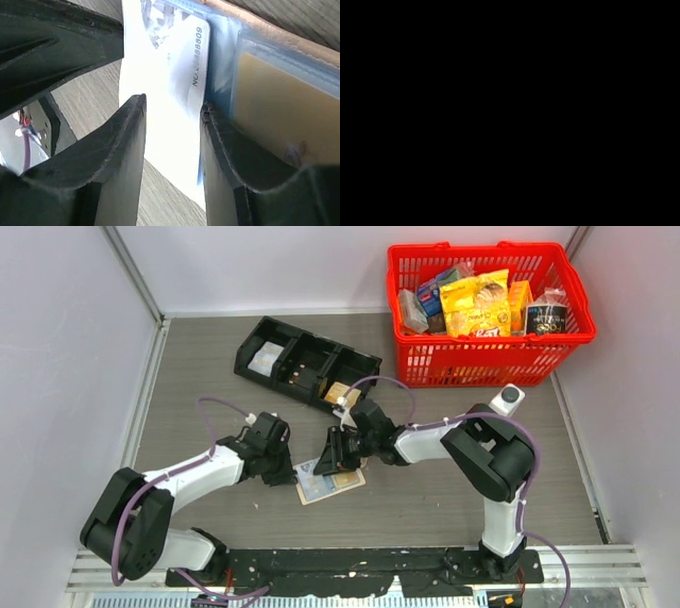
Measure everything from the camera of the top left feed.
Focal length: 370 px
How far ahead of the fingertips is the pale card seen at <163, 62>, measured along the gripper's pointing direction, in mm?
19 millimeters.
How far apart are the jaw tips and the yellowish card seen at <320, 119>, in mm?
61 millimeters.
